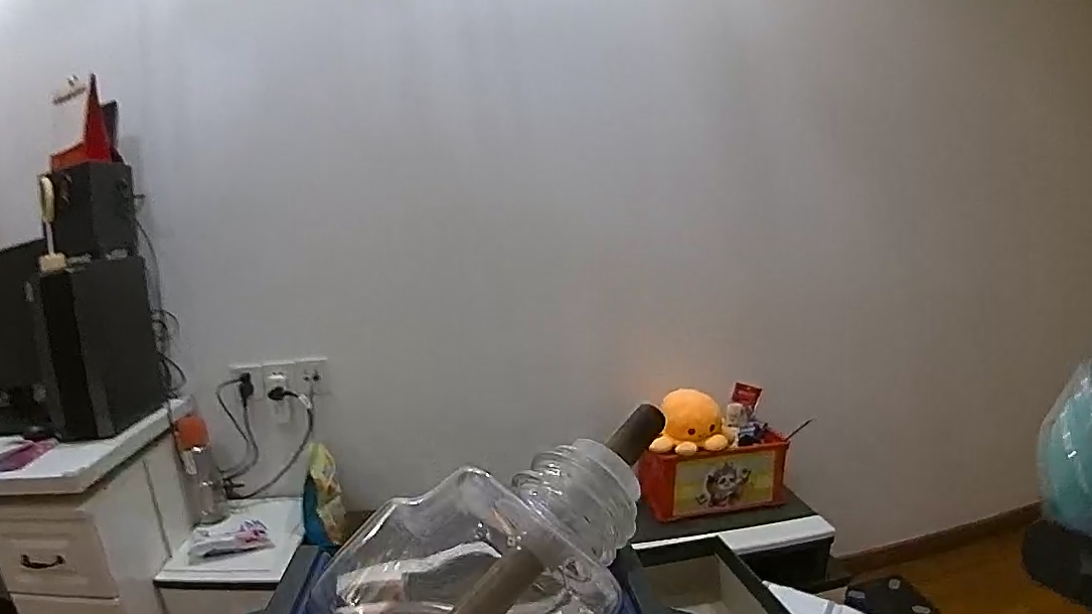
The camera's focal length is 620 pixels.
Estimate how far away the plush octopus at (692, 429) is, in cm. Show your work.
Physical size: about 14.0 cm
Endpoints: (689, 455), (697, 391)
Size in pixels = sqrt((697 - 689)^2 + (455 - 391)^2) = 64 px
Depth = focal length * physical size / size in pixels = 620 * 14.0 / 64 = 135.6 cm
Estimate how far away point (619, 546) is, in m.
0.109
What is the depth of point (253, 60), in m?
1.258
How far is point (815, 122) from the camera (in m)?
1.291
